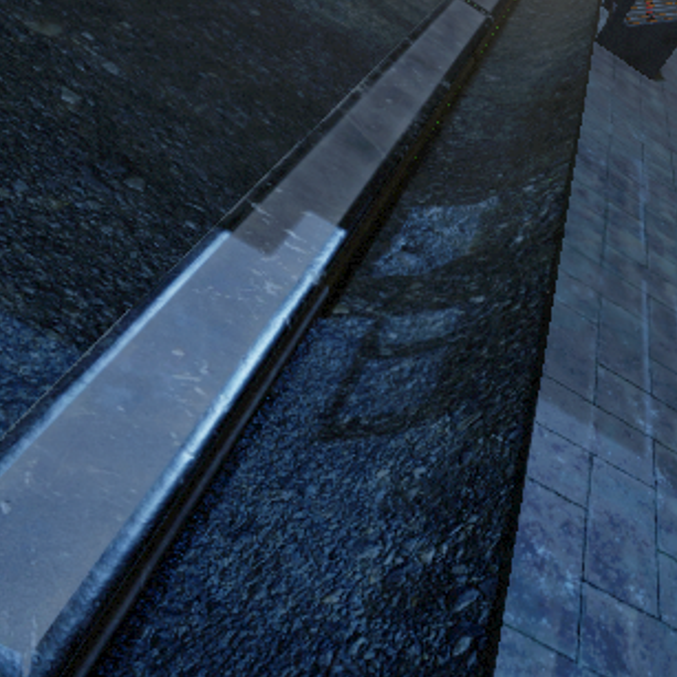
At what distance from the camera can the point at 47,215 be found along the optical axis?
192 inches

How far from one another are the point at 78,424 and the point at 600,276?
3.75 metres

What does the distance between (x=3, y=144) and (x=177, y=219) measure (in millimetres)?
1195

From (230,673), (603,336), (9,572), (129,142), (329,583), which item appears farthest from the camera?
(129,142)

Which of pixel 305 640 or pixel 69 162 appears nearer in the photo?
pixel 305 640

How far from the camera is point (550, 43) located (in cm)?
1160

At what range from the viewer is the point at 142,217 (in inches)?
206

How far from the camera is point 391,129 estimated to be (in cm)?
616

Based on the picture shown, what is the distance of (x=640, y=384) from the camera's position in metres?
4.28

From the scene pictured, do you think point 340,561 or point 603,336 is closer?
point 340,561

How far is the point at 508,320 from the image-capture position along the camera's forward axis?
15.7 feet

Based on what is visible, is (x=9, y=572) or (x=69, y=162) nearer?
(x=9, y=572)

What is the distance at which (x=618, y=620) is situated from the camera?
286 centimetres

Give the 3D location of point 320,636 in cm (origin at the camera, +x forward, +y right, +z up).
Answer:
(309, -7, -135)

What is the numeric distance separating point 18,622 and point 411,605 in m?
1.56

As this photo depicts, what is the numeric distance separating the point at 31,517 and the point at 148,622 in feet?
2.87

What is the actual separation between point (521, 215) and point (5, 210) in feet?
13.1

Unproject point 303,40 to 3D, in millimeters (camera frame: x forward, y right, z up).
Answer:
(8539, -343, 3360)

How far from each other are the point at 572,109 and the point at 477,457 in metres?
5.82

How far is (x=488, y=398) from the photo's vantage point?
412 cm

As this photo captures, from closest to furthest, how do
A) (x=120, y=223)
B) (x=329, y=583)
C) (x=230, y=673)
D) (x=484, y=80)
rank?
(x=230, y=673) < (x=329, y=583) < (x=120, y=223) < (x=484, y=80)

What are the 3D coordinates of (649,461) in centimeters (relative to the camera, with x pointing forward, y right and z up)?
(375, 176, -70)

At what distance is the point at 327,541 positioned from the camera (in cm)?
355
